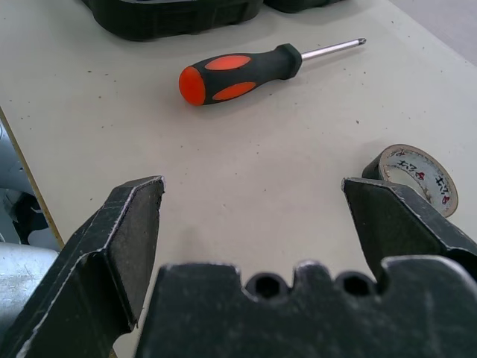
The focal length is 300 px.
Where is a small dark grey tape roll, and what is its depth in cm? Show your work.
Location: (412, 172)
Opposite edges: (377, 156), (458, 195)
Apparent span = √((458 - 377)² + (195 - 156)²) = 90 px
Real span ≈ 5.3 cm
Depth = focal length × real span / apparent span = 300 × 5.3 / 90 = 17.7 cm
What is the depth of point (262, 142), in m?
0.18
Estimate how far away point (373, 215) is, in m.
0.09
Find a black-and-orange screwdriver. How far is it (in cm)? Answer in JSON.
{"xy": [246, 68], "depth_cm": 18.2}
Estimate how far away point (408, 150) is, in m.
0.18
